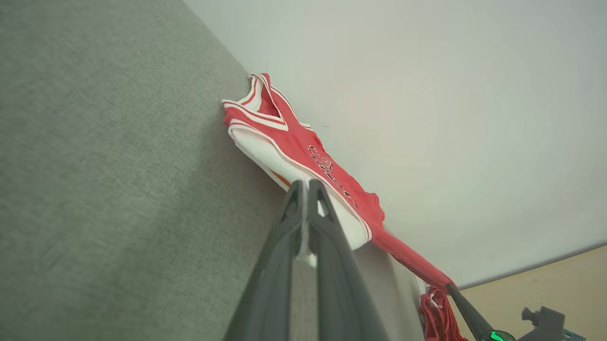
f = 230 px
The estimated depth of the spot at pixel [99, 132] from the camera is 13.3 cm.
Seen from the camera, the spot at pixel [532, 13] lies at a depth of 43.0 cm.
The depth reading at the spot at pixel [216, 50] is 31.2 cm.
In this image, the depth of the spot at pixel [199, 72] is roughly 24.6 cm.
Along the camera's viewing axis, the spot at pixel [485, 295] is 97.6 cm out.
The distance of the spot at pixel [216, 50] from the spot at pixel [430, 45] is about 44.4 cm.
